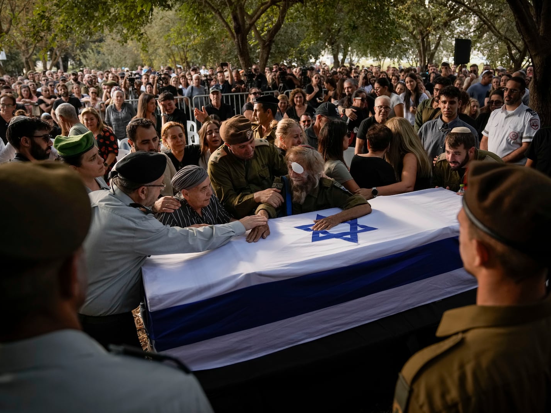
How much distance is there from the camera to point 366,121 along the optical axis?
18.2 ft

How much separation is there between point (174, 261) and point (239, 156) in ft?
4.33

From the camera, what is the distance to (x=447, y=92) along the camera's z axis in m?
5.02

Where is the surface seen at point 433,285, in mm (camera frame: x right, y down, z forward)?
(1079, 537, 3011)

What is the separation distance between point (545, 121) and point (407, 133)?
312 centimetres

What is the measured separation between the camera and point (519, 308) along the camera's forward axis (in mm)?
1177

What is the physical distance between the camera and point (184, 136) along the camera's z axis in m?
4.82

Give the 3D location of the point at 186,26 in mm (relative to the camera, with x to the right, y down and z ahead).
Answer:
(-2890, -5850, 14482)

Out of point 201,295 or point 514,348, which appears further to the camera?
point 201,295

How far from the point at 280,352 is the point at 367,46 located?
1580 cm

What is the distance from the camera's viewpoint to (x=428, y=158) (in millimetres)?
4354

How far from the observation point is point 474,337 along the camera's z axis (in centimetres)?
119

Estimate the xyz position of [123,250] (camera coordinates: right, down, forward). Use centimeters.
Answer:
(-84, 24, 248)

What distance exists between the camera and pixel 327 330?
2.72 metres

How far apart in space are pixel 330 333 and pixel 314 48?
34.6 m

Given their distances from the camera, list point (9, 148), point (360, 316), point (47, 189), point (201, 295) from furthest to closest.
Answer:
point (9, 148), point (360, 316), point (201, 295), point (47, 189)

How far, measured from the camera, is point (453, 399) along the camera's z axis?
1.14 meters

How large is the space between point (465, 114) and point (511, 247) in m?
5.31

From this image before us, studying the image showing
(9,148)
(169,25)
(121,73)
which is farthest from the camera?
(169,25)

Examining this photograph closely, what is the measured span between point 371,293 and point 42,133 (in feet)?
9.99

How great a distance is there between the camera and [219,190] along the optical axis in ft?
12.4

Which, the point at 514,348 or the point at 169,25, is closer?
the point at 514,348
